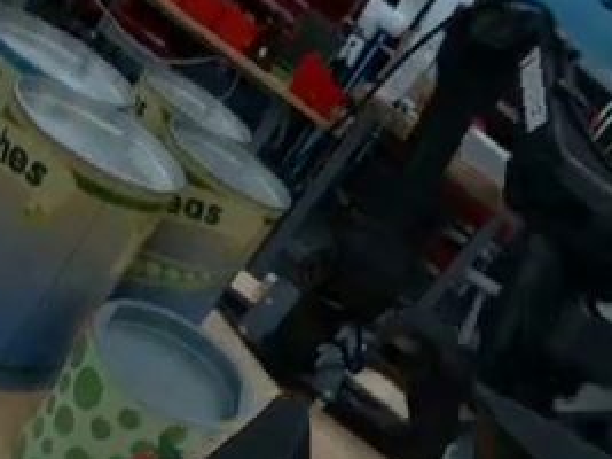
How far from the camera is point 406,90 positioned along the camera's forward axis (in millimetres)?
2652

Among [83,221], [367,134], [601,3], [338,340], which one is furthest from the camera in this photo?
[601,3]

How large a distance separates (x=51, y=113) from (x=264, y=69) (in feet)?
9.065

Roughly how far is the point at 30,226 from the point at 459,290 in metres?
2.824

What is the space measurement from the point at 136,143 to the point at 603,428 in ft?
1.976

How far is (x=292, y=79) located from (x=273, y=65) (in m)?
0.137

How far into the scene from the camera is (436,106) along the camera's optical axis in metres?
0.737

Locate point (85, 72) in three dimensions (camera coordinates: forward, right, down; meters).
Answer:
(0.331, -0.094, -0.067)

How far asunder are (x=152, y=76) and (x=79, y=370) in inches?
8.04

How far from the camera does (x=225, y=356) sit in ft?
0.926

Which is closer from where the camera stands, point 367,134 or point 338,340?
point 338,340

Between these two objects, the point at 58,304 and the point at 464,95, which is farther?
the point at 464,95

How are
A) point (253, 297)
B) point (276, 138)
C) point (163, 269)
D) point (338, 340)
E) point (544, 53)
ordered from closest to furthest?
point (163, 269) → point (544, 53) → point (338, 340) → point (253, 297) → point (276, 138)

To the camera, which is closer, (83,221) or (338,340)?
(83,221)

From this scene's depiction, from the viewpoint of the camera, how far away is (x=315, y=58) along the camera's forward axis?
2.842 metres

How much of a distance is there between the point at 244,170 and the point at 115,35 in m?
3.611

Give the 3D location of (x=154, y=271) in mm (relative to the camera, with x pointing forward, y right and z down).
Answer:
(340, -68, 20)

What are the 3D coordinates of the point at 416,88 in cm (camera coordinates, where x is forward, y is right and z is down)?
(265.1, 38.9, -48.9)

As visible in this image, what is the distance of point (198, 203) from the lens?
0.328 metres

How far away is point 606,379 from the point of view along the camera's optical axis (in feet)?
1.391

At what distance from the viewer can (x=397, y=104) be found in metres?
2.553

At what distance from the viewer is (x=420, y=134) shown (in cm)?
74.2

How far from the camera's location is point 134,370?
245 mm
